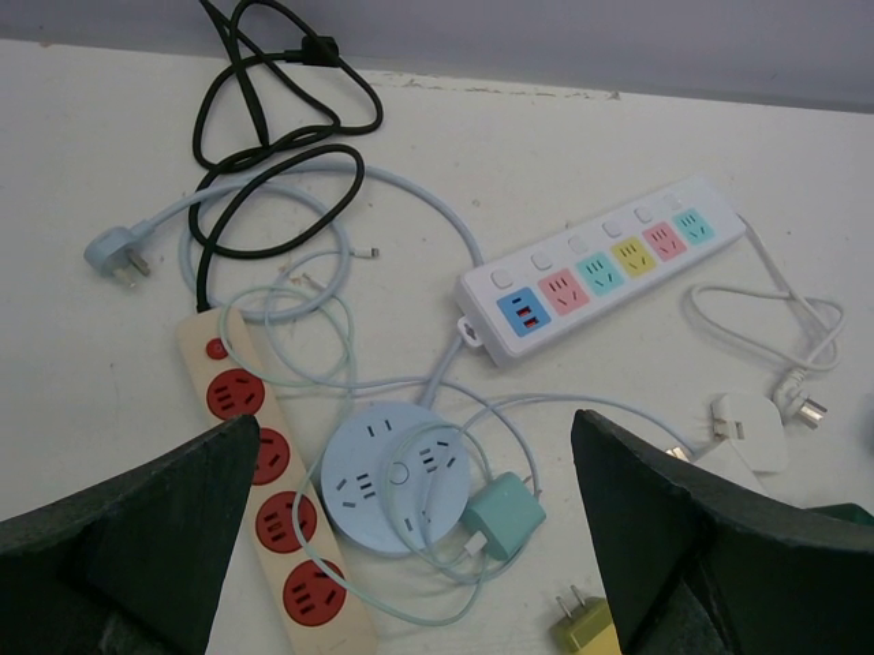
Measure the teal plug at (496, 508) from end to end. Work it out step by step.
True size ≈ 4.4 cm
Edges: (481, 490), (525, 542)
Size in pixels = √((525 − 481)² + (542 − 490)²) = 68 px
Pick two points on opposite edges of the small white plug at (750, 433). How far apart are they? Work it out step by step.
True size ≈ 6.0 cm
Edges: (714, 433), (784, 433)
Size in pixels = 784 − 714 = 70 px
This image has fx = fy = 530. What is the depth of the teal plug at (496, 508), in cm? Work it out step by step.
Distance from the camera = focal length × true size ÷ size in pixels = 530 × 4.4 ÷ 68 = 34.3 cm
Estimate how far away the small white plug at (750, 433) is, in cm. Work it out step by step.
Distance from the camera = focal length × true size ÷ size in pixels = 530 × 6.0 ÷ 70 = 45.4 cm
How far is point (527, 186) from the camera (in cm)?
51.3
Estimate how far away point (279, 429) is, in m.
0.35
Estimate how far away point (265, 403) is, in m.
0.35
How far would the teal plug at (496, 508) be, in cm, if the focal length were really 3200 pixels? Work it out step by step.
Distance from the camera = focal length × true size ÷ size in pixels = 3200 × 4.4 ÷ 68 = 207.1 cm
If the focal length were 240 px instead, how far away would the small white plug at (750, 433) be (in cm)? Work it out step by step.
Distance from the camera = focal length × true size ÷ size in pixels = 240 × 6.0 ÷ 70 = 20.6 cm
